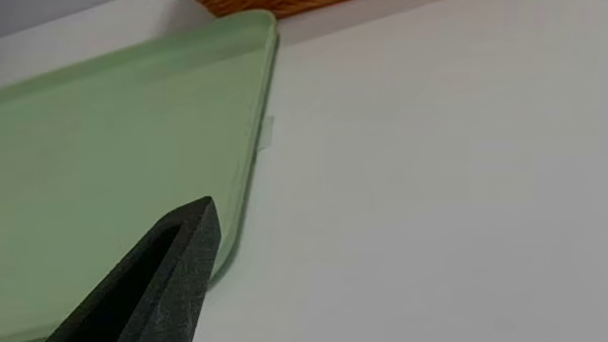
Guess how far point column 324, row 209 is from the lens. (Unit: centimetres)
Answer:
Somewhere near 29.5 cm.
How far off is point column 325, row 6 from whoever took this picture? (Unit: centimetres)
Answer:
About 46.6 cm.
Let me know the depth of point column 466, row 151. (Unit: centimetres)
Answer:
Around 28.8 cm.
